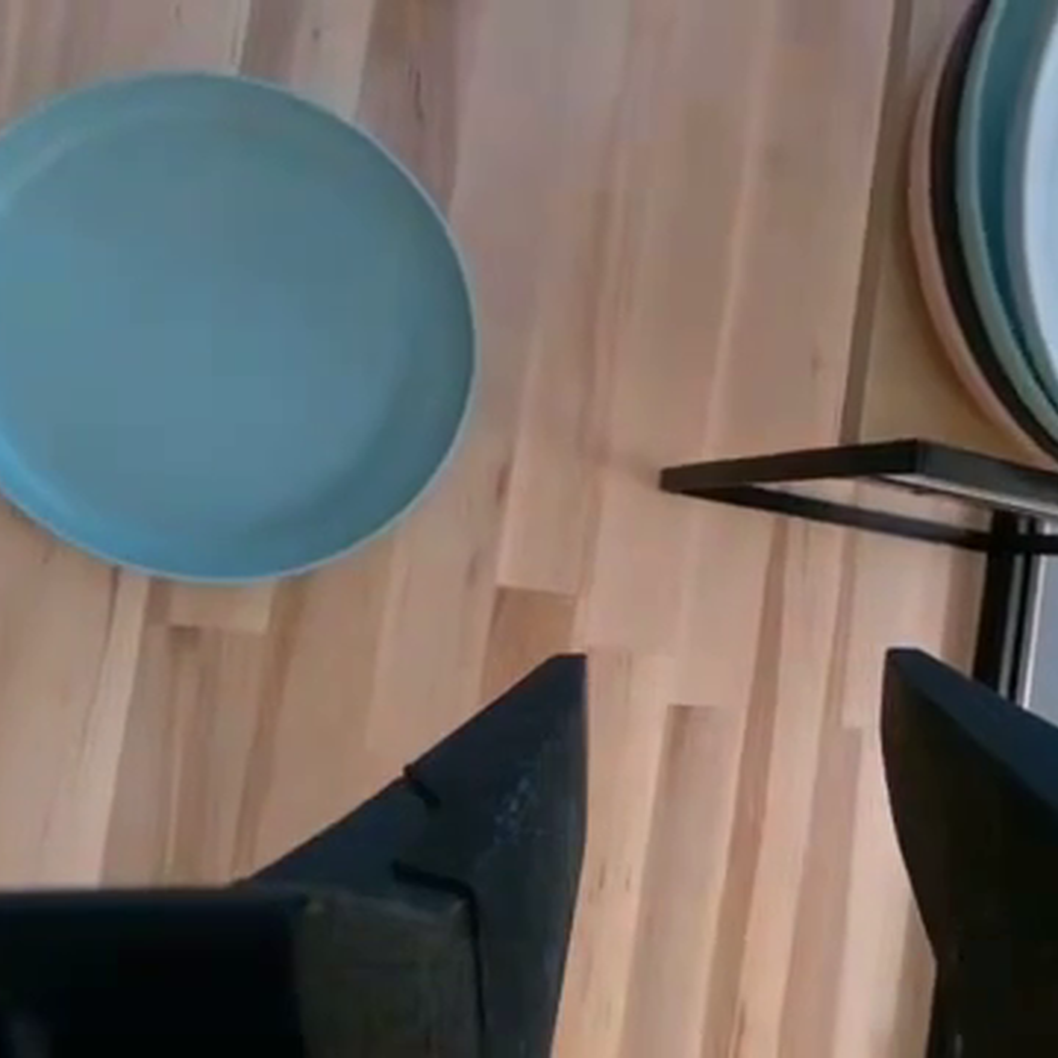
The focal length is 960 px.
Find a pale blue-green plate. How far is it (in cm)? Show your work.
Pixel: (201, 336)
Edge pixels: (198, 74), (198, 577)
Span in the image = 577 - 74 = 503 px
True span ≈ 18.6 cm
Depth = focal length · true span / span in the image = 960 · 18.6 / 503 = 35.5 cm
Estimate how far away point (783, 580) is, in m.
0.473
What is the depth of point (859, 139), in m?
0.492
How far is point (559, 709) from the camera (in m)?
0.087
